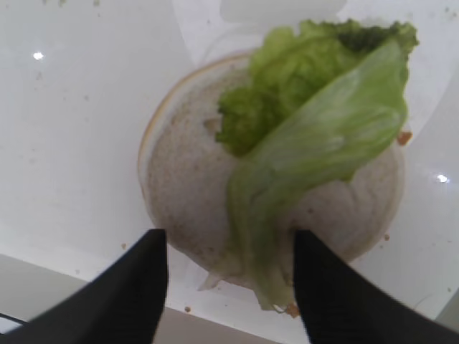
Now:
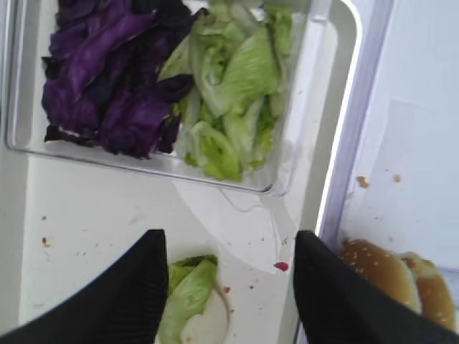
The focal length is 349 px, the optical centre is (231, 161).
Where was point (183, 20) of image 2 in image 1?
out of view
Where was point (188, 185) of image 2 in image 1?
out of view
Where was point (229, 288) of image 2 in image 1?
[403, 138]
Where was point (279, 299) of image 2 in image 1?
out of view
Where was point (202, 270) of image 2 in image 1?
[383, 64]
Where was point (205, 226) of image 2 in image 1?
out of view
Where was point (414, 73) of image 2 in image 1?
out of view
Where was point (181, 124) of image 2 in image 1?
out of view
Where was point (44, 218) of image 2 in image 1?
out of view
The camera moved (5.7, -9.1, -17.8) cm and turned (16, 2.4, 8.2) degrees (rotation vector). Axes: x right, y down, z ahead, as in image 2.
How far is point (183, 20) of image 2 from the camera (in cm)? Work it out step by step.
Same point in image 1: out of view, so can't triangulate
Depth by eye ≈ 25.8 cm
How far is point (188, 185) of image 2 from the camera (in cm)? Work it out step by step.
Same point in image 1: out of view, so can't triangulate
Depth by eye ≈ 29.0 cm
